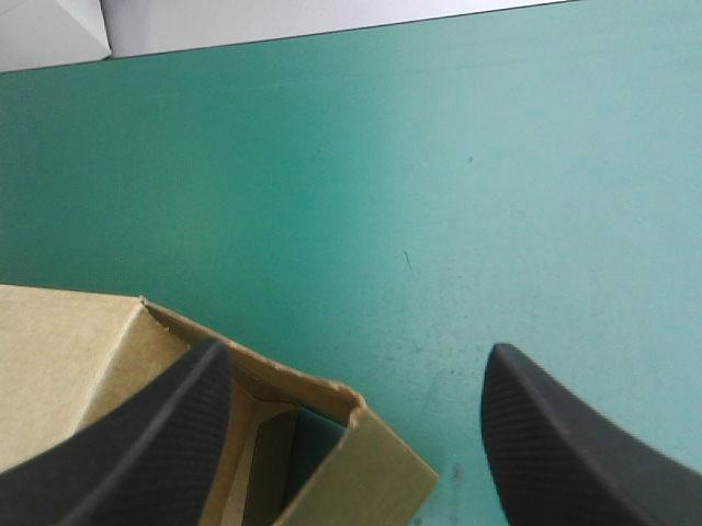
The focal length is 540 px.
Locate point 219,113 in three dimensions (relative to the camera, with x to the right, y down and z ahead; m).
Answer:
(-0.120, -0.115, 0.504)

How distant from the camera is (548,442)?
0.087 m

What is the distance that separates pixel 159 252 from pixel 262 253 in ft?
0.314

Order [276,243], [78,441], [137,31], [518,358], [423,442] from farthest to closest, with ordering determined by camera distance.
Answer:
[137,31]
[276,243]
[423,442]
[518,358]
[78,441]

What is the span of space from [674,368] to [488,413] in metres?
0.270

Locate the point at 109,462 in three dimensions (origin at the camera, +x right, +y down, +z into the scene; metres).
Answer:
(-0.032, 0.030, 0.073)

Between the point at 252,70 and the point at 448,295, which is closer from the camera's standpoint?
the point at 448,295

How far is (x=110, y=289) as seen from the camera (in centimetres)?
46.0

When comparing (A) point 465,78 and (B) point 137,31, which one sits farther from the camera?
(B) point 137,31

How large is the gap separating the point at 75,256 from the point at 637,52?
1.611ft

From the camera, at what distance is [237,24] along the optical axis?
1.769 ft

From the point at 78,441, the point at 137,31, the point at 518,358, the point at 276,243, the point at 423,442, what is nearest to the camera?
the point at 78,441

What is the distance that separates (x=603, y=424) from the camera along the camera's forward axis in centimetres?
8.7

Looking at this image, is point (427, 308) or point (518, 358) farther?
point (427, 308)

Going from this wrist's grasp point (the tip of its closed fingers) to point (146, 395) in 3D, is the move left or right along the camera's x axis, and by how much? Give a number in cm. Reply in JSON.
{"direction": "left", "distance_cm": 3.6}

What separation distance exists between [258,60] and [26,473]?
490mm

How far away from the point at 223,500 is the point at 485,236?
25.2 cm

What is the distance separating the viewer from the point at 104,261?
47.4 cm

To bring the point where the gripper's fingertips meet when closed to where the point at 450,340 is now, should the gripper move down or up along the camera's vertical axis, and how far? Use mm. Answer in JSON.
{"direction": "down", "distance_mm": 38}

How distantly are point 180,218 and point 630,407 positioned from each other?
36.4 centimetres

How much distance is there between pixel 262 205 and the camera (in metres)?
0.452

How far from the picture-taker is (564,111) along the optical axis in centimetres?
40.8

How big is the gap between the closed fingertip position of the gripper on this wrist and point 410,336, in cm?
25.9

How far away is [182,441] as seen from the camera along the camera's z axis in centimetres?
9.3

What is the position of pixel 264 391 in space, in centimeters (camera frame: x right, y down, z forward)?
(-5.3, 9.6, 33.7)

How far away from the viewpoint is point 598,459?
7.6 cm

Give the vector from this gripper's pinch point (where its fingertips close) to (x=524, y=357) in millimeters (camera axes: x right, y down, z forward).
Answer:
(34, -8, -11)
